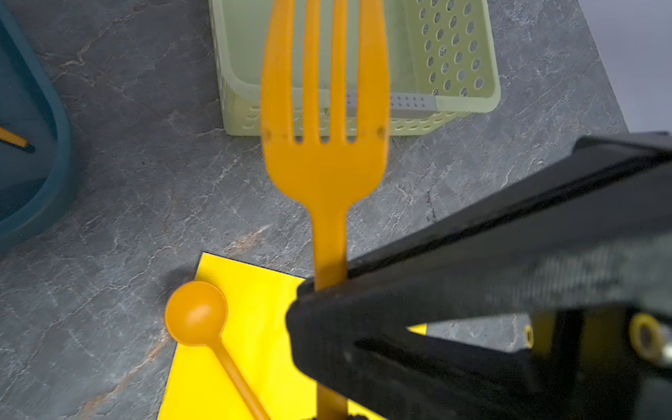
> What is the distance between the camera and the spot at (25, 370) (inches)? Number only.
8.0
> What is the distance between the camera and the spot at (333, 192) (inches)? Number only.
3.4
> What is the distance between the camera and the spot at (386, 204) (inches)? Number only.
12.7
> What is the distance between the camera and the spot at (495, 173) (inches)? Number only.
15.1
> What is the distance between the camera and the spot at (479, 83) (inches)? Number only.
11.8
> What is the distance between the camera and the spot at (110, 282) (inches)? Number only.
9.0
